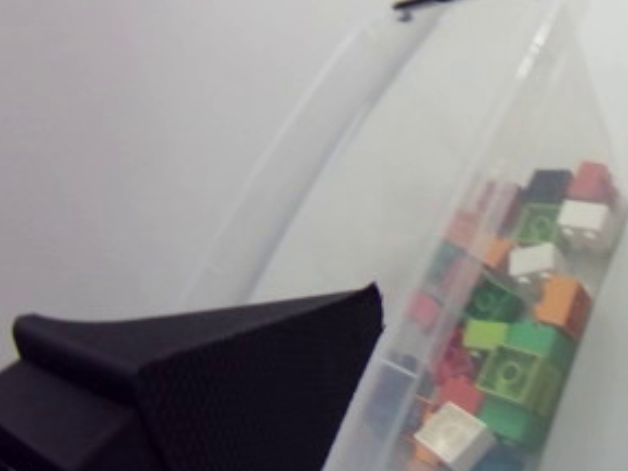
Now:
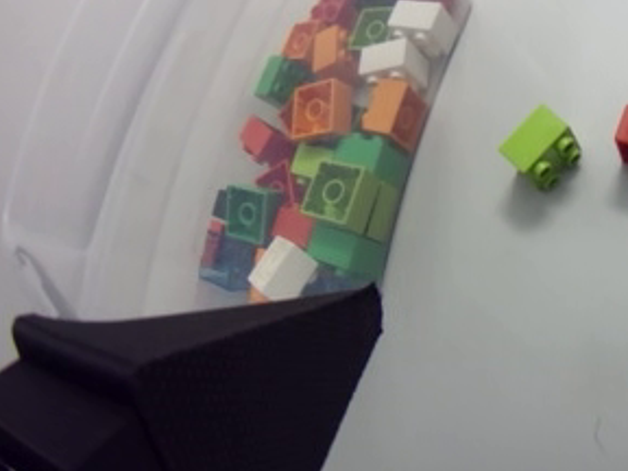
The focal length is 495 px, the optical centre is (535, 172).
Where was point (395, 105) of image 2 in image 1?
[568, 300]
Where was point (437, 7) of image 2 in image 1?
[603, 209]
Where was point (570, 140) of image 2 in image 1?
out of view
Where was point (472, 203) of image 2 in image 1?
out of view
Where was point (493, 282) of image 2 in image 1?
out of view
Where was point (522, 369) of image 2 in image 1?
out of view
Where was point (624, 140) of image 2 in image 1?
out of view
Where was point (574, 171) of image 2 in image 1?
out of view
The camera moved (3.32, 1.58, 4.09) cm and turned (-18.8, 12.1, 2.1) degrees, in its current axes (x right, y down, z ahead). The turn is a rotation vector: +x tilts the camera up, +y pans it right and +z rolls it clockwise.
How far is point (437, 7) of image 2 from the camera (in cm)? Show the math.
In image 1: (603, 209)
Lens distortion: too large to triangulate
Depth ≈ 27.4 cm
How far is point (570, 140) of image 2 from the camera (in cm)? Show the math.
In image 1: out of view, so can't triangulate
Depth ≈ 23.5 cm
